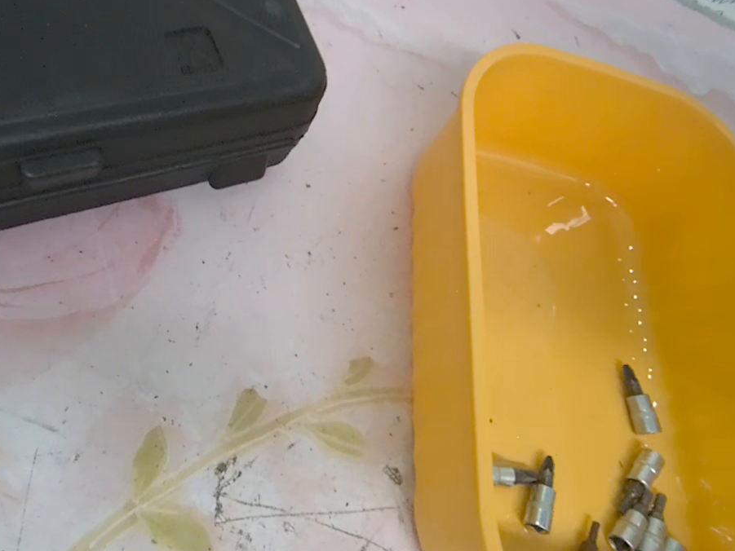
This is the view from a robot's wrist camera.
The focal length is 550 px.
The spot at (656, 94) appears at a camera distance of 31.4 centimeters.
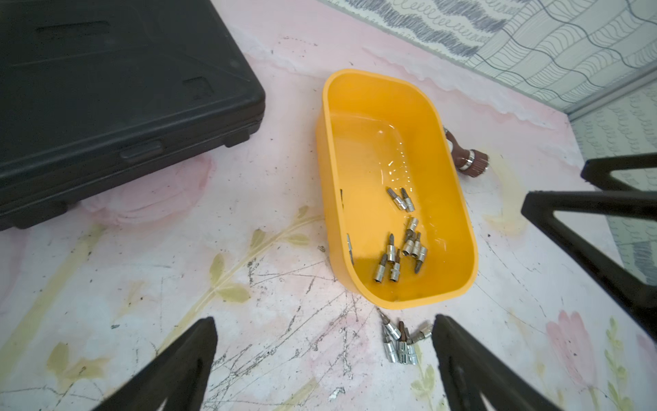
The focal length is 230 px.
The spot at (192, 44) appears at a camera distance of 20.5 centimeters.
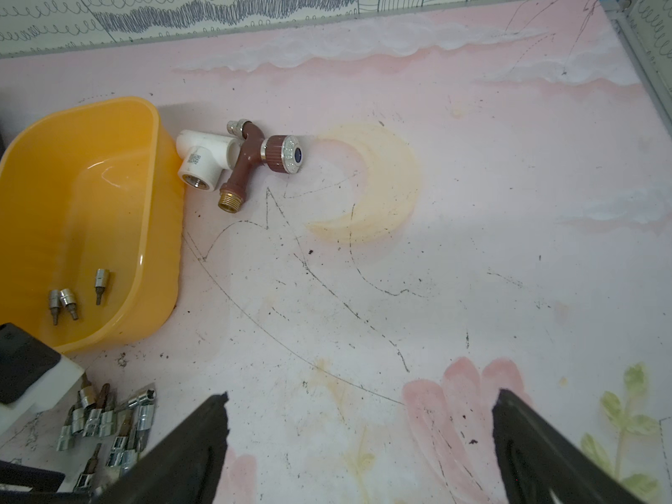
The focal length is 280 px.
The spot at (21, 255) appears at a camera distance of 30.5 centimeters.
